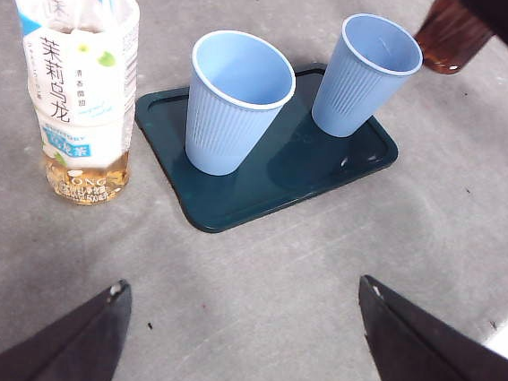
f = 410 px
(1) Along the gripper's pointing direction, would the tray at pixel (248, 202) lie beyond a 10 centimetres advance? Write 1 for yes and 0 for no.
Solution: 1
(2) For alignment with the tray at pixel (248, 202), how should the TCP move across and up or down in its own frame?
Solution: right by 0.1 centimetres, then down by 6.9 centimetres
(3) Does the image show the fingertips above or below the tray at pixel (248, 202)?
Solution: below
